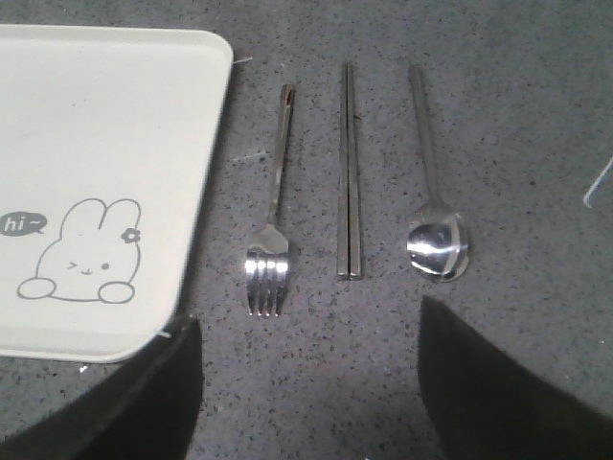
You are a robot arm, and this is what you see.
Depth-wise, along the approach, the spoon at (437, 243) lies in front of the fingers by 16.2 cm.
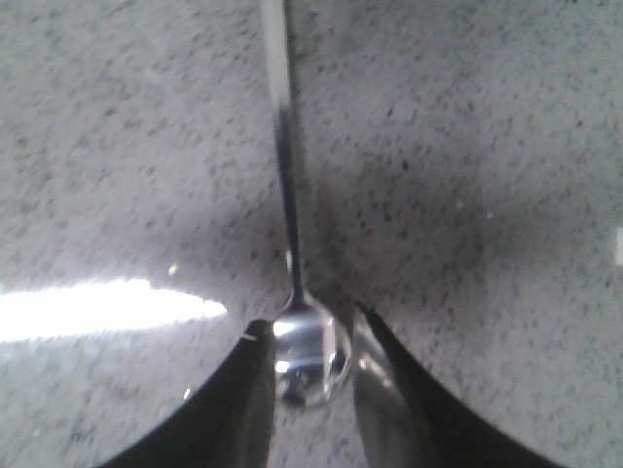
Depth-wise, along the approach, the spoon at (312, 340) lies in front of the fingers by 5.8 cm.
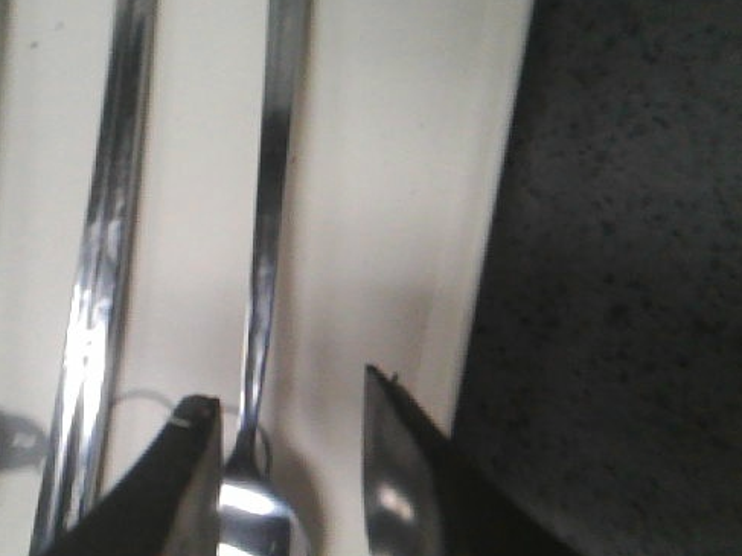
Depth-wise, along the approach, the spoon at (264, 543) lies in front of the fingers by 4.2 cm.
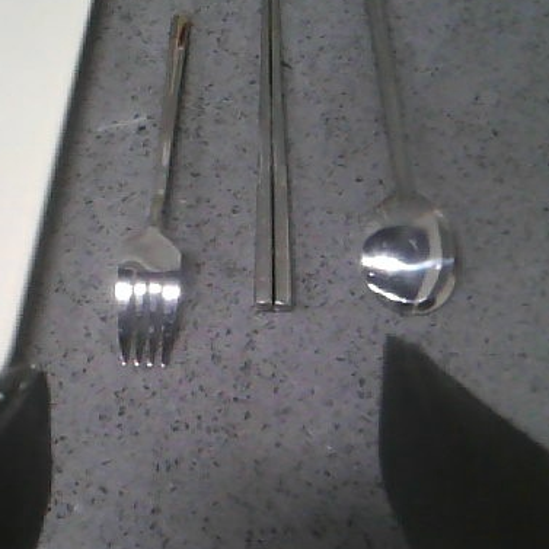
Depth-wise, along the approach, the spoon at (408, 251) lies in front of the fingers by 16.5 cm.
